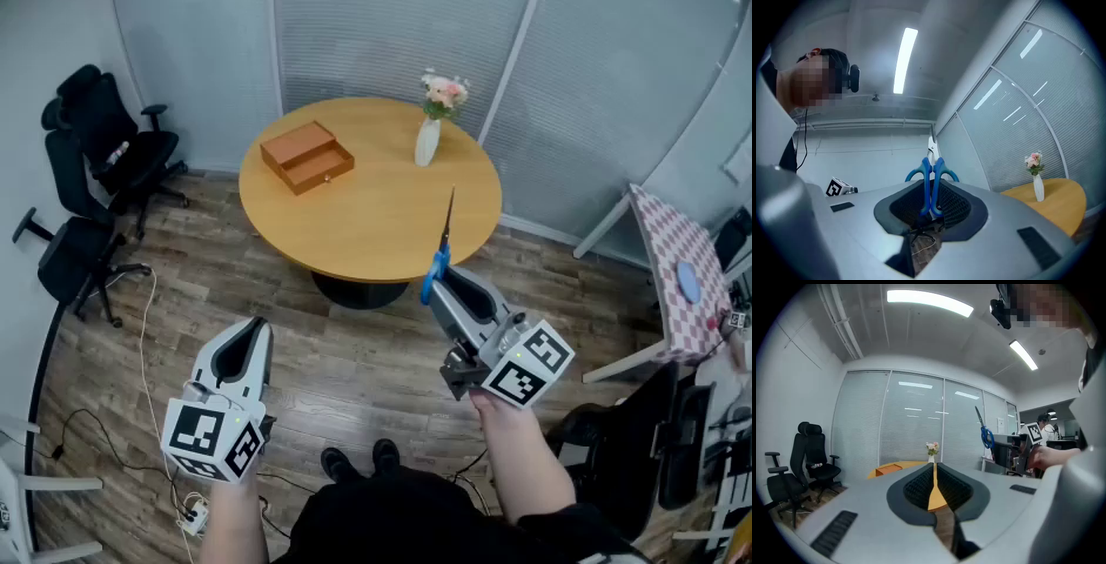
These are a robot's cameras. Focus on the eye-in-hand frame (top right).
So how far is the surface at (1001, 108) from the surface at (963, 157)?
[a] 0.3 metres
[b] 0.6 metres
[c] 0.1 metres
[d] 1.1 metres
[d] 1.1 metres
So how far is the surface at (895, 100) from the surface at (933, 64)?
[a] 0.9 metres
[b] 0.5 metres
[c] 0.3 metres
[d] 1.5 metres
[d] 1.5 metres
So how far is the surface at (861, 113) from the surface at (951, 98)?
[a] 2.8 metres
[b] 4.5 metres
[a] 2.8 metres
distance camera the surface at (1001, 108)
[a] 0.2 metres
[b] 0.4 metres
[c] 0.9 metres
[c] 0.9 metres
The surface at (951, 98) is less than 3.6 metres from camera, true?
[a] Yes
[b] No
[a] Yes
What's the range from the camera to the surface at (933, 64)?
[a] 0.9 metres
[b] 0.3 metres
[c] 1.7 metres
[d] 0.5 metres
[c] 1.7 metres
